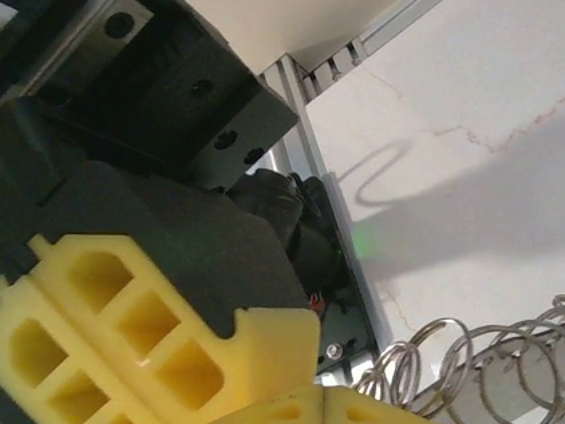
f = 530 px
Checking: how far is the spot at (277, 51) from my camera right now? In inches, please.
27.0 in
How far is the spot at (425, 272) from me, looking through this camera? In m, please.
0.431 m
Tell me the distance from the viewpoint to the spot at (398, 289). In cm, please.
44.1 cm
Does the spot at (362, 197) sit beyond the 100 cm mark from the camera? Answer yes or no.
no
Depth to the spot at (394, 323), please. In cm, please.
43.0 cm
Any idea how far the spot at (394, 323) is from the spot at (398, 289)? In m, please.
0.029 m
